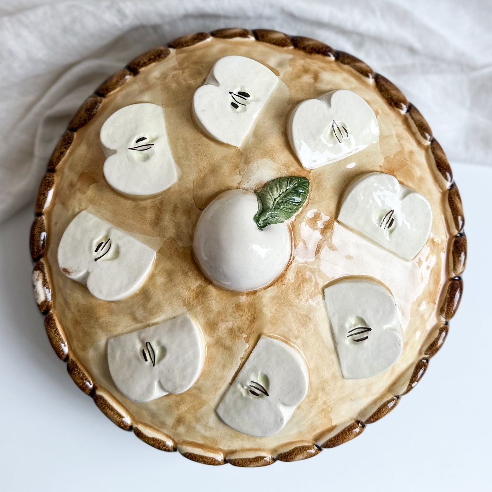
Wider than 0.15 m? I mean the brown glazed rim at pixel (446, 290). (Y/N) Y
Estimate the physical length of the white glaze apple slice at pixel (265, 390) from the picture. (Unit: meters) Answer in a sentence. It measures roughly 0.059 m.
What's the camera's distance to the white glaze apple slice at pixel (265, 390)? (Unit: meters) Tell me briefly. 0.425 m, roughly.
